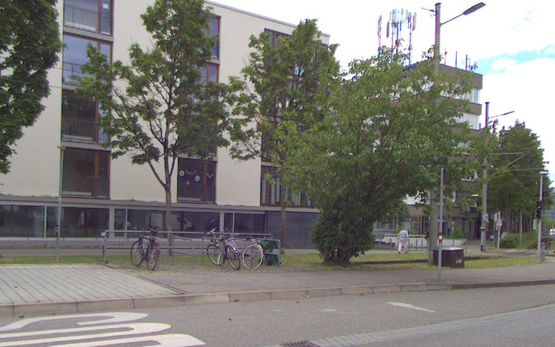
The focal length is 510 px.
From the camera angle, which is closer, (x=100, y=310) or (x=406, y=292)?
(x=100, y=310)

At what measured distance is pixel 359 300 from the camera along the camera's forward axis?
10.4 meters

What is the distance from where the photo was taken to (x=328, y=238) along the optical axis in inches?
650

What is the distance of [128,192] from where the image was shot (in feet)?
85.9

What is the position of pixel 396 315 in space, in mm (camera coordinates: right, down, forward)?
(2072, 2403, 9185)

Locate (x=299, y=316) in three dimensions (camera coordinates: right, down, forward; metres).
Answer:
(0.35, 2.24, 8.34)

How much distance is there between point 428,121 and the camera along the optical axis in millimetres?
17638

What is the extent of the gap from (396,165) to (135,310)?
31.5 feet

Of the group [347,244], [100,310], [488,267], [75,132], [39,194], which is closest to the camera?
[100,310]

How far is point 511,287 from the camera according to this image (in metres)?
14.3

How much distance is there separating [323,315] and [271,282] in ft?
7.69

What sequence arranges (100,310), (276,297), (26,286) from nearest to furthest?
1. (100,310)
2. (26,286)
3. (276,297)

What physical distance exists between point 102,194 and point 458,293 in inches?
735

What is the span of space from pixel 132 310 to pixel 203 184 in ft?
70.9

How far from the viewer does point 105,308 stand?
25.9 feet

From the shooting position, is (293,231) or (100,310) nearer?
(100,310)

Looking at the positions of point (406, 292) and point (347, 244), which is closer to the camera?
point (406, 292)

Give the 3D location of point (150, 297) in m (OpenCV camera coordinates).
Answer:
(-2.24, 2.09, 8.66)

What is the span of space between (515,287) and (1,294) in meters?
12.6

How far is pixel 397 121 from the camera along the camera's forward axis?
50.0 feet

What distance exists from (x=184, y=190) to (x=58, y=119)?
31.4ft

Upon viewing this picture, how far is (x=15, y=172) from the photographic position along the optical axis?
22643mm

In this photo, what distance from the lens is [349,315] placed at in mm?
8828
